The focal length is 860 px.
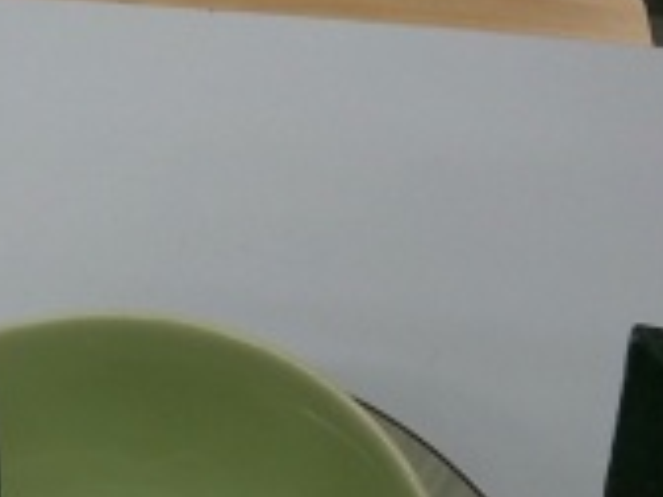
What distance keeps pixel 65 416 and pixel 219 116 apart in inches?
7.13

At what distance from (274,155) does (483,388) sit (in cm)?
11.9

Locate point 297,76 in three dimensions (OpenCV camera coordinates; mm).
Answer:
(-15, -68, 349)

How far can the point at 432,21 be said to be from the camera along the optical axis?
41.6 cm

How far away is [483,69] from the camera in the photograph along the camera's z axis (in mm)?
357

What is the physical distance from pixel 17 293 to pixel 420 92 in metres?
0.172

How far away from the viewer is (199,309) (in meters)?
0.257

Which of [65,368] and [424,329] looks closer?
[65,368]

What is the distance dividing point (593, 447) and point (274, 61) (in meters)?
0.203

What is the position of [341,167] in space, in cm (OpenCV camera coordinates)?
(0.2, -2.8, 30.9)

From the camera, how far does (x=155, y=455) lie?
0.175 metres

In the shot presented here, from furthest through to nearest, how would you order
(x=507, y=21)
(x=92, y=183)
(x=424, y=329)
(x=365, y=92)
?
(x=507, y=21), (x=365, y=92), (x=92, y=183), (x=424, y=329)

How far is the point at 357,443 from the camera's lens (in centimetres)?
15.2

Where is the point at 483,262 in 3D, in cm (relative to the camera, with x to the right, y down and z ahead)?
(4.6, 0.5, 27.8)

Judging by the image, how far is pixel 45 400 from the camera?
165mm

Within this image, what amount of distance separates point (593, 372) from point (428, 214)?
0.249 ft

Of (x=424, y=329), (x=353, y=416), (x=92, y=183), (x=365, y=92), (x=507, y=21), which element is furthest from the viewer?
(x=507, y=21)

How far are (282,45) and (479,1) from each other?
115 mm

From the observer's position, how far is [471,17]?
1.375ft

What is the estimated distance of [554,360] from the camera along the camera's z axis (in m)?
0.251

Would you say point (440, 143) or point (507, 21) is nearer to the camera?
point (440, 143)

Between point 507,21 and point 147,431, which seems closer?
point 147,431

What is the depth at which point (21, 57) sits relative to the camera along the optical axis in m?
0.355
